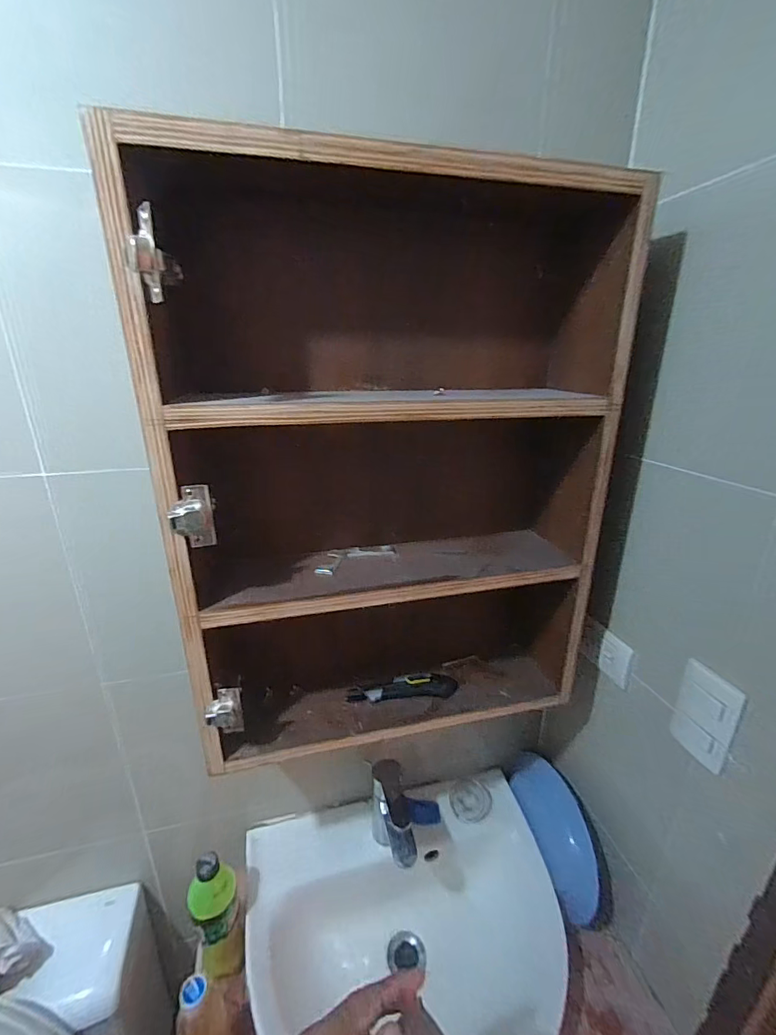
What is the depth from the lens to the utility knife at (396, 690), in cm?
63.7
